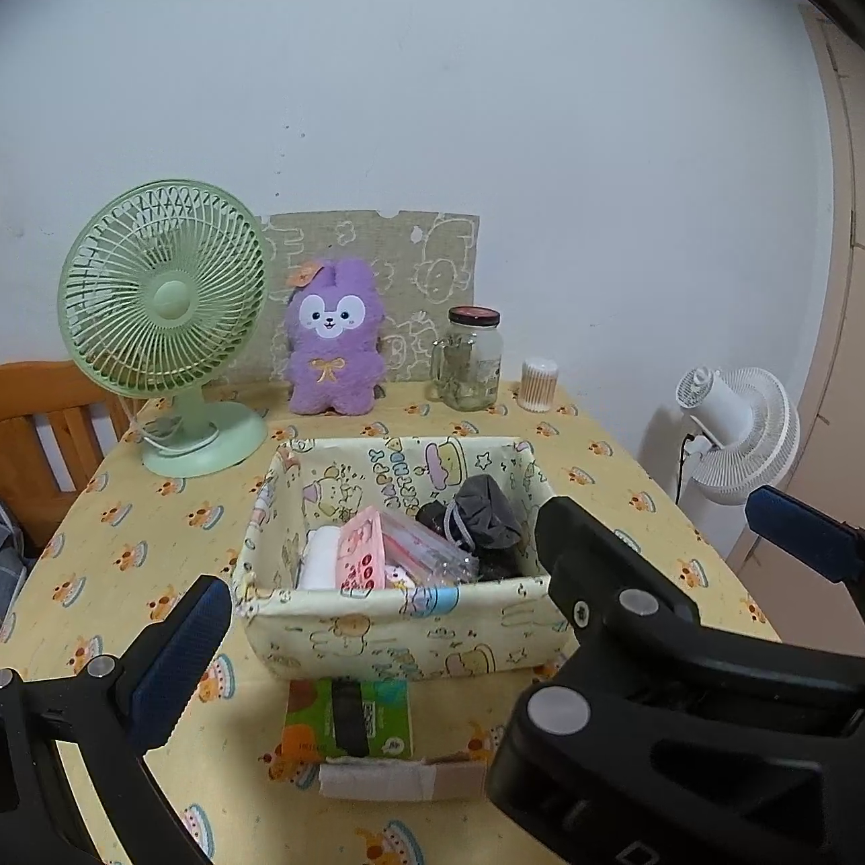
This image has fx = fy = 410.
Query: Between the beige cloth at [139, 536] and the image centre, which has the smaller pixel x-coordinate, the centre or the object?
Result: the object
Query: Measuring x from the photo's centre, increasing to the right, is the green desk fan's horizontal error negative or positive?
Result: negative
Query: If columns are counted from the image's right edge, is the green desk fan's column number minus the purple plush toy's negative or positive?
Result: positive
Query: If y counts upward from the bottom of the image, does min(y of the pink wet wipes pack, y of the green desk fan) equal the y of the pink wet wipes pack?
Result: yes
Query: Scanning this photo from bottom to top, which do you reach first, the purple plush toy or the pink wet wipes pack?
Result: the pink wet wipes pack
